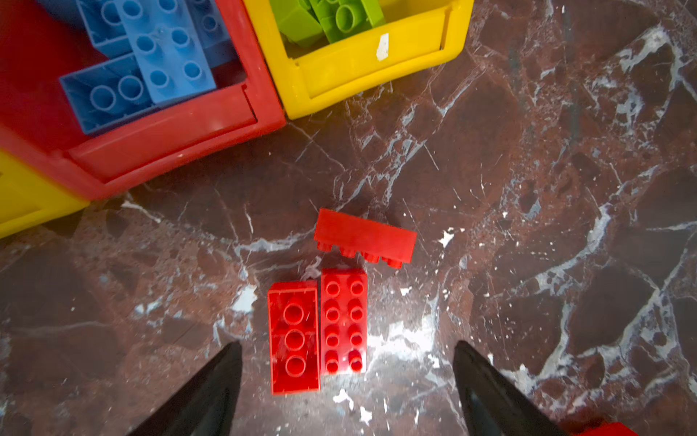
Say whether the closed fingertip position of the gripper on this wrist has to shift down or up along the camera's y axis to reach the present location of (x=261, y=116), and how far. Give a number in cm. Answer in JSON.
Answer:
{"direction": "up", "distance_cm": 10.4}

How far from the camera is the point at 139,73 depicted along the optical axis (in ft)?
0.48

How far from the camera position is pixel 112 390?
16.9cm

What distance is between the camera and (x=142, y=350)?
171mm

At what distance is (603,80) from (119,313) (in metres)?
0.41

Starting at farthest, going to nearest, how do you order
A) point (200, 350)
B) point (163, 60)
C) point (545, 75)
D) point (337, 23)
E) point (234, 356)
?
point (545, 75)
point (200, 350)
point (337, 23)
point (163, 60)
point (234, 356)

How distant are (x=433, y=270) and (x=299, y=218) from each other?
109mm

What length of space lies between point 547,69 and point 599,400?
263 mm

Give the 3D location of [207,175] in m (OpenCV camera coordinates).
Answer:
(-0.098, -0.027, 0.172)

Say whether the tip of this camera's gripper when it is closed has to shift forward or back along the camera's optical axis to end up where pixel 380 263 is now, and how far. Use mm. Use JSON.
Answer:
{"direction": "forward", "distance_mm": 91}

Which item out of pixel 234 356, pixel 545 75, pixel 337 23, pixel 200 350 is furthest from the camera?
pixel 545 75

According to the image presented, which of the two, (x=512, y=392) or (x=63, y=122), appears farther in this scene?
(x=63, y=122)

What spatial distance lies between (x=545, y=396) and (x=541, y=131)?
205mm

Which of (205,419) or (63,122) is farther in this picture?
(63,122)

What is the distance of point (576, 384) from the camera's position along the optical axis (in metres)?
0.20

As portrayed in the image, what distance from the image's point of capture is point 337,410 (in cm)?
18.6

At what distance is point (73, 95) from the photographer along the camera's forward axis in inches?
5.39

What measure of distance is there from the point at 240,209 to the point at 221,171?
2.8 centimetres

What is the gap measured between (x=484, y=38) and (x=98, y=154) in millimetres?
263

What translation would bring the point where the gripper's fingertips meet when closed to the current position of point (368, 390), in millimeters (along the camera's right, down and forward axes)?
(17, 75, 93)

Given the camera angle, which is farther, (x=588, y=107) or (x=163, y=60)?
(x=588, y=107)

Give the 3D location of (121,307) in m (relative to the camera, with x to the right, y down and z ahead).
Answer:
(-0.156, 0.059, 0.168)

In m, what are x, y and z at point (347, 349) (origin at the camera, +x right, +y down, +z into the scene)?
(0.001, 0.085, 0.166)

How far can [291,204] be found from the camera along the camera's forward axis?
0.18 m

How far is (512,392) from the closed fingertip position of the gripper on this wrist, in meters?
0.05

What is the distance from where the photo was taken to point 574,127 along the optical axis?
199mm

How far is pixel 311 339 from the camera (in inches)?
6.42
